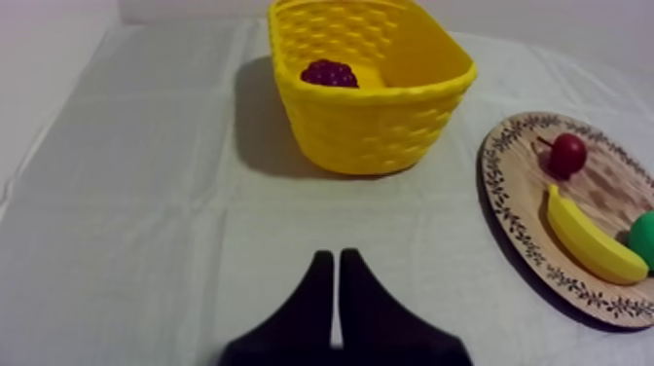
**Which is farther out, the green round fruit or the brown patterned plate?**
the brown patterned plate

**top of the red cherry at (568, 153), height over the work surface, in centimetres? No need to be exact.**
5 centimeters

